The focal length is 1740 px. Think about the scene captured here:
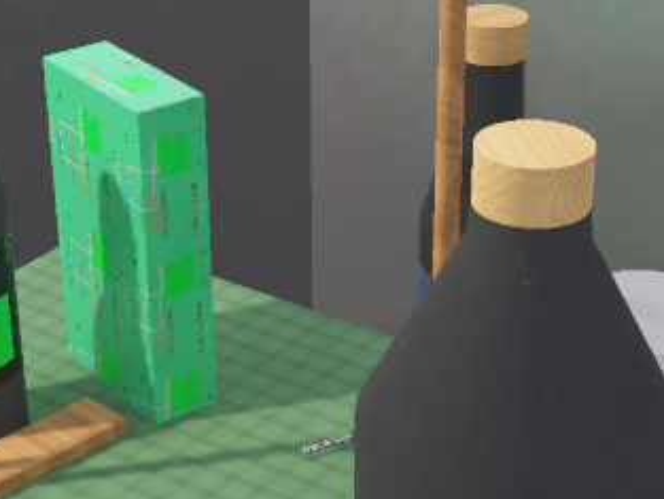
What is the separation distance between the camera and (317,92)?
127.8 centimetres

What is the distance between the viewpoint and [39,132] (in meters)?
2.922

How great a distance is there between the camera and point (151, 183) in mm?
829

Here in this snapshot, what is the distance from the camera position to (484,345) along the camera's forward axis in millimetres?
432

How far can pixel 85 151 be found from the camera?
86.5cm
